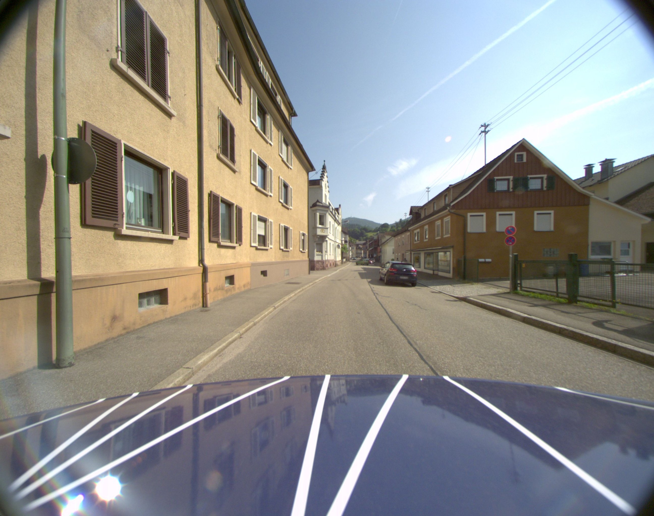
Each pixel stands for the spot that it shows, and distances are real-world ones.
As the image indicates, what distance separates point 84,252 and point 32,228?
0.66 m

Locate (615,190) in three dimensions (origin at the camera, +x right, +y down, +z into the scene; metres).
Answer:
(29.51, -7.15, 23.58)

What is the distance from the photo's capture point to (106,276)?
150 inches

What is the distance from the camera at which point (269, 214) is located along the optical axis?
12.5 m

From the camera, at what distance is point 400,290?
39.4 feet

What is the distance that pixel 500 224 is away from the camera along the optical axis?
1612 cm

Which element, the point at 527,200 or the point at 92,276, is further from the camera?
the point at 527,200

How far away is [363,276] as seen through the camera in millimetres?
20427

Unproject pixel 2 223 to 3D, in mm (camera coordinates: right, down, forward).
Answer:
(-3704, -425, 2612)

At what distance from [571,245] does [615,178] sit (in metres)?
16.8

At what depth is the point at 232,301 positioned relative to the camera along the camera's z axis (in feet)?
26.6

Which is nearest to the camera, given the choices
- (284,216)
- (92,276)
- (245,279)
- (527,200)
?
(92,276)

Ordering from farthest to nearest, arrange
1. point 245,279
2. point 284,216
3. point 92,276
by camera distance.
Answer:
point 284,216 > point 245,279 > point 92,276

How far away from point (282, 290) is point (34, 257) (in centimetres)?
849

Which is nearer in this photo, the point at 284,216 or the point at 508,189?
the point at 284,216

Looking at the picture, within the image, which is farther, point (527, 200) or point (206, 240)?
point (527, 200)

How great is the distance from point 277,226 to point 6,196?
11071mm

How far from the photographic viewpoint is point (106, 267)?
379cm

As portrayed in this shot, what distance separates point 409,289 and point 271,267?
777 cm

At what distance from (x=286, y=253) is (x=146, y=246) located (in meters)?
10.6

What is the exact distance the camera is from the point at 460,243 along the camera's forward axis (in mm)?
16429

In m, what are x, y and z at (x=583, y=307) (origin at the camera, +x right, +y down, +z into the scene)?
(7.75, 1.43, 6.97)

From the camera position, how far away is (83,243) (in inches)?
136
